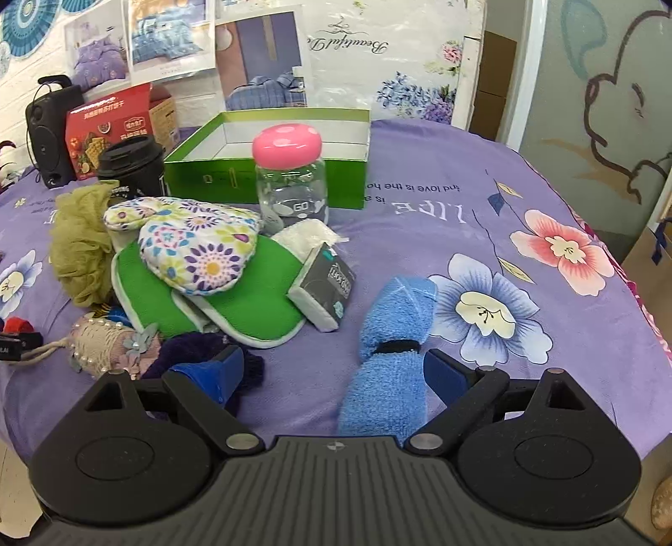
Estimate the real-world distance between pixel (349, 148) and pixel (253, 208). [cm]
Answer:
Straight line: 21.8 centimetres.
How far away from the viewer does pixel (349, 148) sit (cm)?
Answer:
50.5 centimetres, roughly.
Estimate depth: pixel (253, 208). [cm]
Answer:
Its depth is about 38.6 centimetres.
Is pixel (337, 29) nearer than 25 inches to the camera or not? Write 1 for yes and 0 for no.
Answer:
1
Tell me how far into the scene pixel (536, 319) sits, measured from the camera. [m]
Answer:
0.251 metres from the camera.
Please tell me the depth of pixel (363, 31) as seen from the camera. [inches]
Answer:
It's about 17.4 inches away.
